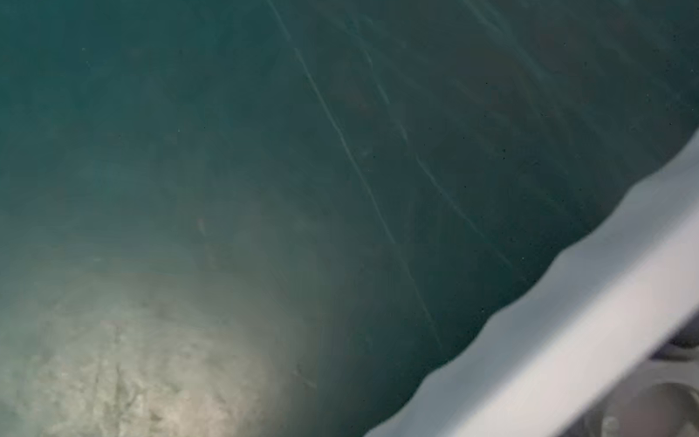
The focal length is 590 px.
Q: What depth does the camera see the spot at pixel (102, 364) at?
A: 122 millimeters
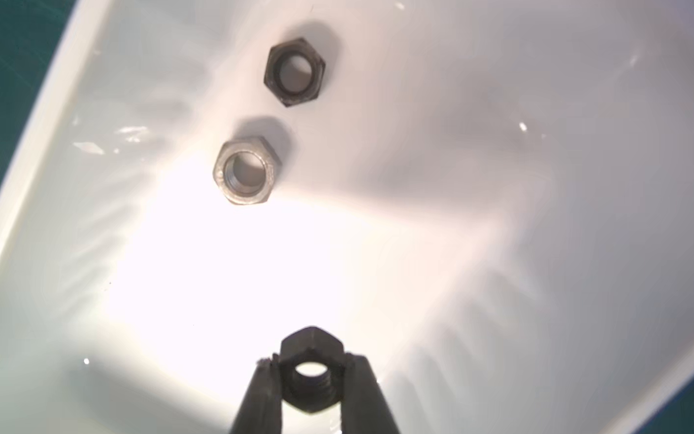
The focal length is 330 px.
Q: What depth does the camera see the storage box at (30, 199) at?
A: 73 millimeters
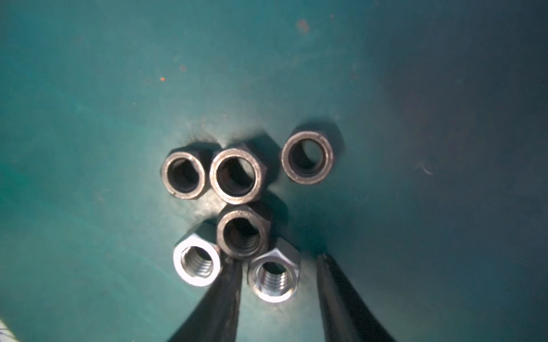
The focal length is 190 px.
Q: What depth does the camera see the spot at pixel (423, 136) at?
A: 80 millimeters
